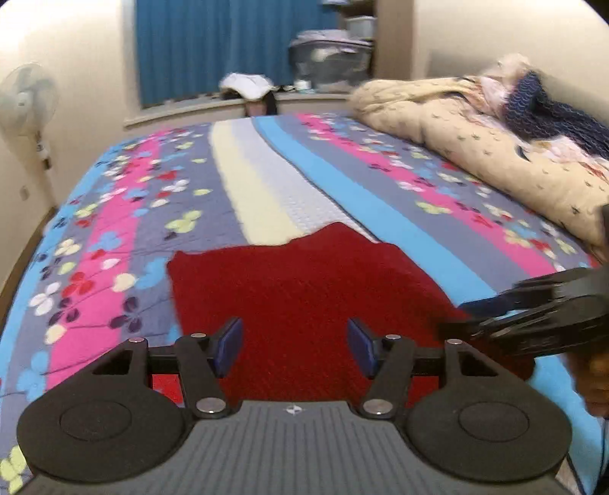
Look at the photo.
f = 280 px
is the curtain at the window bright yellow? no, it's blue
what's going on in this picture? a gripper is held over a bed with a striped floral sheet and a dark red piece of cloth on it, with bunched-up bedding, a fan and a curtained window behind.
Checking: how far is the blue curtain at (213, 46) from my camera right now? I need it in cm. 187
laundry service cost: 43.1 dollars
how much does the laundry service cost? 43.1 dollars
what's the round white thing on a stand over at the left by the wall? a fan
